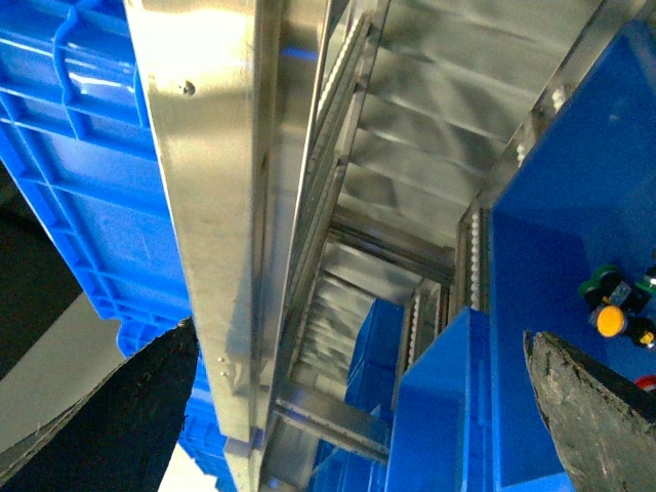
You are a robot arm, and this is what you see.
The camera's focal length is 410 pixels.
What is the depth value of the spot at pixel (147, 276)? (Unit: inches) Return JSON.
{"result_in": 17.1}
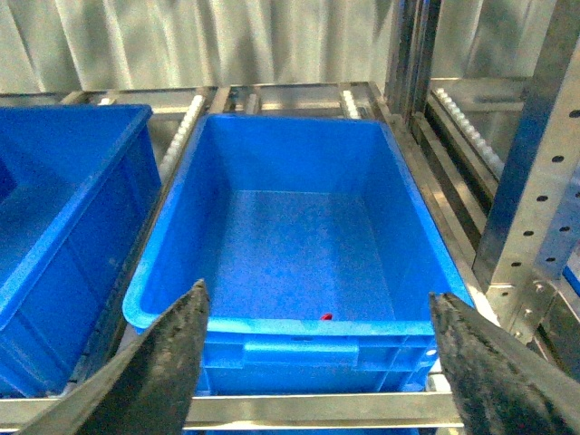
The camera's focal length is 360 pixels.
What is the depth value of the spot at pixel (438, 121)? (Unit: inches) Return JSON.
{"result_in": 40.8}
